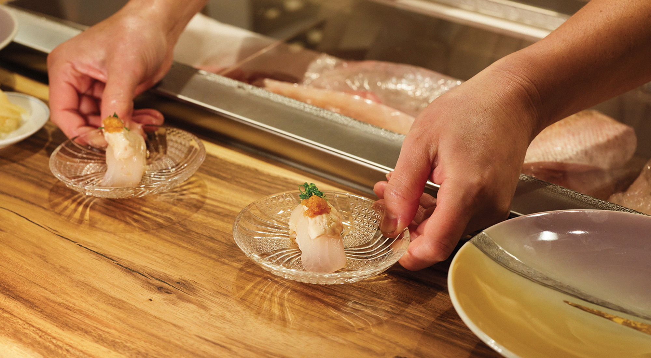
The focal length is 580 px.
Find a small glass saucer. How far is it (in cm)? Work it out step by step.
Position in the image: (286, 253)
Edges: (233, 231), (406, 245)
Apparent size = sqrt((406 - 233)^2 + (245 - 231)^2) = 174 px
Real size: about 12.4 cm
Depth = focal length * real size / apparent size = 580 * 12.4 / 174 = 41.3 cm
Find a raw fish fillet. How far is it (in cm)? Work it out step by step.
Position in the image: (380, 82)
Edges: (307, 70), (459, 83)
Apparent size = sqrt((459 - 307)^2 + (83 - 70)^2) = 153 px
Real size: about 17.6 cm
Depth = focal length * real size / apparent size = 580 * 17.6 / 153 = 66.7 cm
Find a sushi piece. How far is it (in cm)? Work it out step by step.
Position in the image: (317, 231)
Edges: (306, 183), (327, 272)
Apparent size = sqrt((327 - 306)^2 + (272 - 183)^2) = 91 px
Real size: about 6.2 cm
Depth = focal length * real size / apparent size = 580 * 6.2 / 91 = 39.5 cm
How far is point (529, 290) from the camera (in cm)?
35.0
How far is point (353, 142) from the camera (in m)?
0.477
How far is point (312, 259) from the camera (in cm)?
38.7
